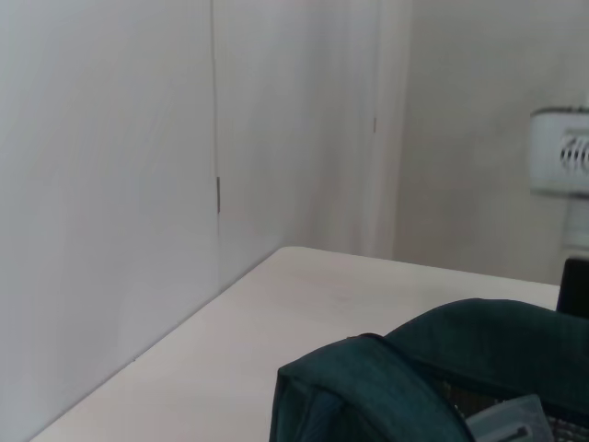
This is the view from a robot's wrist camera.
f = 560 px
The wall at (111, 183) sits 47.6 cm from the camera.
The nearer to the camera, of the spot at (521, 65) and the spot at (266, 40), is the spot at (266, 40).
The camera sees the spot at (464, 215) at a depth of 165.8 cm.
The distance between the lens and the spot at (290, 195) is 87.5 cm.
